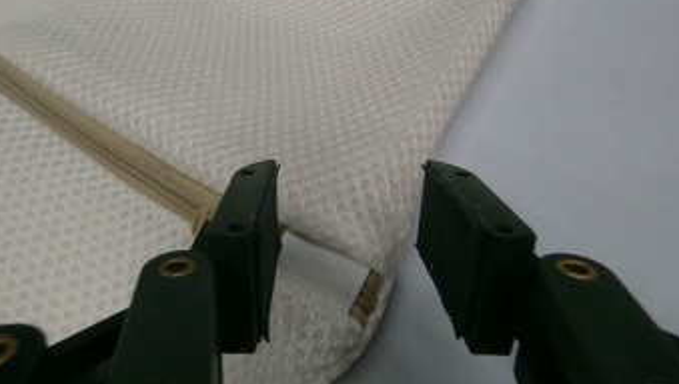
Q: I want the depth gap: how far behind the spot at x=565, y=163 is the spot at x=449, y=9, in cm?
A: 3.4 cm
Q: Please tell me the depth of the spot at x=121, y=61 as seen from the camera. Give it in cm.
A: 16.4 cm
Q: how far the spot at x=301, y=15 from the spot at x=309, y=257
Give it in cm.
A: 12.1 cm
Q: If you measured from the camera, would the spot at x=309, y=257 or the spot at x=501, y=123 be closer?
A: The spot at x=309, y=257
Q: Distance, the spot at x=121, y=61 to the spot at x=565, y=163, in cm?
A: 16.5 cm
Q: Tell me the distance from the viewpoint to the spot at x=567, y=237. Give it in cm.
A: 12.9 cm
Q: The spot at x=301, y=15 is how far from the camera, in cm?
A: 18.4 cm
